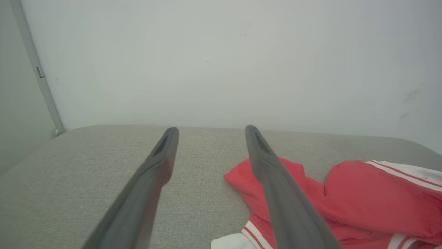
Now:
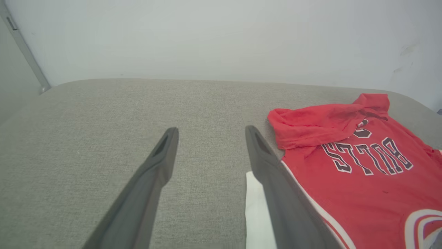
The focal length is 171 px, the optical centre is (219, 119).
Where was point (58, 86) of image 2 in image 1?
[72, 131]
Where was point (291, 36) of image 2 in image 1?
[293, 87]
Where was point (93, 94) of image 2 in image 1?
[103, 141]
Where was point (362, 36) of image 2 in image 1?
[363, 86]
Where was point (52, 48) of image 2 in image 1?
[72, 95]
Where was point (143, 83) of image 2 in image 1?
[152, 130]
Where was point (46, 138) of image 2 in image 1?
[52, 187]
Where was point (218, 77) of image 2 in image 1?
[225, 123]
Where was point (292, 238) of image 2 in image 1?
on the gripper
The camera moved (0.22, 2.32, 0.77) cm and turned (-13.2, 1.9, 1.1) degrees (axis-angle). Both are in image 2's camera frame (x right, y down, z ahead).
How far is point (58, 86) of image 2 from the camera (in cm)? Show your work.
Same point in image 1: (72, 131)
Lens distortion: too large to triangulate
Depth ≈ 41.2 cm
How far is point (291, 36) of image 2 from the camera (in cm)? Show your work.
Same point in image 1: (293, 87)
Lens distortion: small
With the camera's turn undone = (293, 87) rotated by (13.2, -1.9, -1.1) degrees = (291, 43)
Parallax in y = 43 - 36 = 7 px, too small to triangulate
Depth ≈ 56.6 cm
